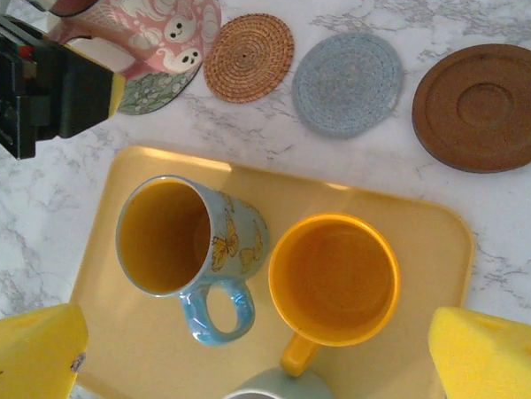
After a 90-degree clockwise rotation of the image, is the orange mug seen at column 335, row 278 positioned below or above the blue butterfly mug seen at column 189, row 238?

Below

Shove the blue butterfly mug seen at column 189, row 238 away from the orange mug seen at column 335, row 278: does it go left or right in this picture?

Left

